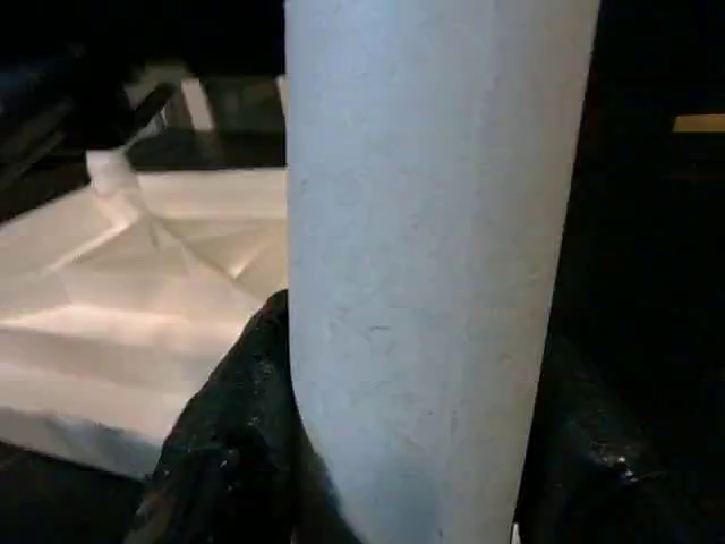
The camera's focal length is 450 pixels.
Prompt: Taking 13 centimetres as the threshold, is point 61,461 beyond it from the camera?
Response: Yes

